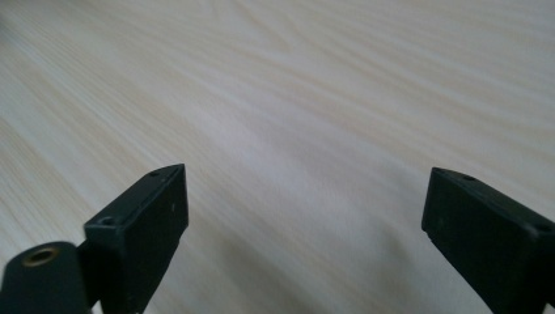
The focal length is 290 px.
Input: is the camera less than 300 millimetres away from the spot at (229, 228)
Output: yes
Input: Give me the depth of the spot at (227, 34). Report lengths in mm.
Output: 181 millimetres
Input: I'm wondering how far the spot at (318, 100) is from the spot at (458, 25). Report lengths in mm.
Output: 108 millimetres
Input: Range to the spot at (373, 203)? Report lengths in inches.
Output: 4.8 inches
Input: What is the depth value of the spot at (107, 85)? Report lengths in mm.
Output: 163 millimetres
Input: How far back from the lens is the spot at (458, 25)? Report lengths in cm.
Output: 17.7 centimetres
